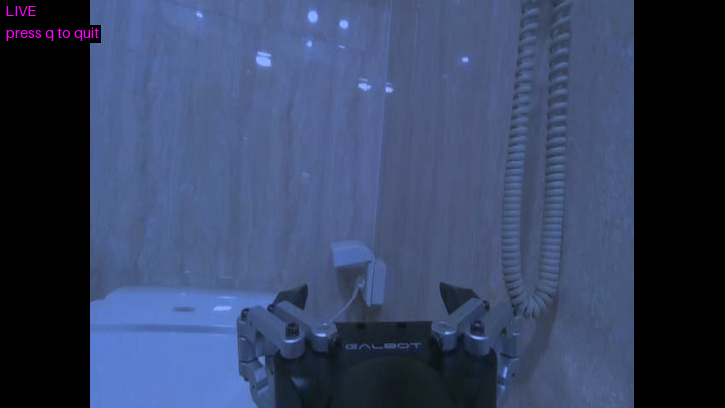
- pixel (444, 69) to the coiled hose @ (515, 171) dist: 363 millimetres
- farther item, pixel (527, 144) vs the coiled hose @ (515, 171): Pixel (527, 144)
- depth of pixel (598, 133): 252 millimetres
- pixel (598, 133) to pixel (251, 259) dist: 832 millimetres
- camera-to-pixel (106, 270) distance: 752 millimetres
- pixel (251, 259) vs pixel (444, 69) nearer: Pixel (444, 69)
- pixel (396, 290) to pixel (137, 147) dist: 796 millimetres
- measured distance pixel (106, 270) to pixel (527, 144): 1024 millimetres
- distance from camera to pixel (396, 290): 716 millimetres
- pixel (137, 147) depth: 780 millimetres
